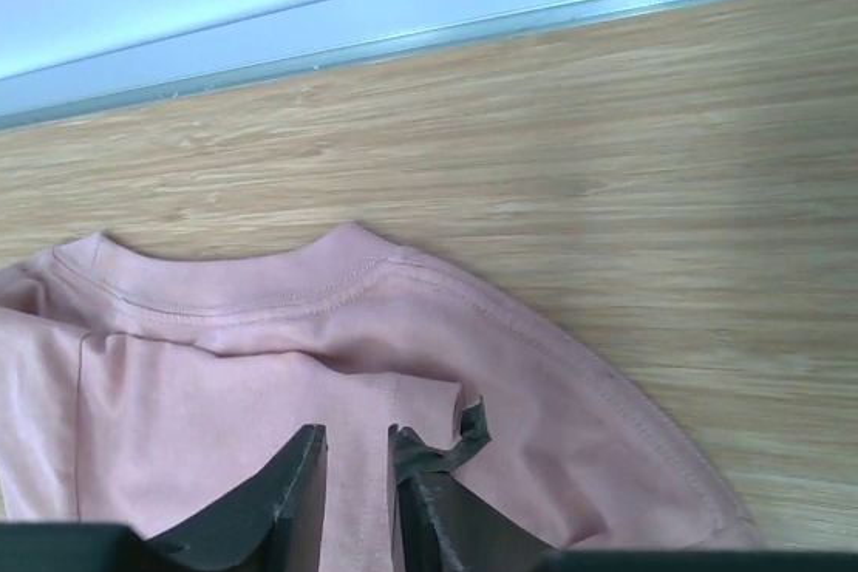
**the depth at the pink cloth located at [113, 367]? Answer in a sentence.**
It's roughly 26.0 cm from the lens.

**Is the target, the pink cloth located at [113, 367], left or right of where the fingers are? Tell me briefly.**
Left, no doubt.

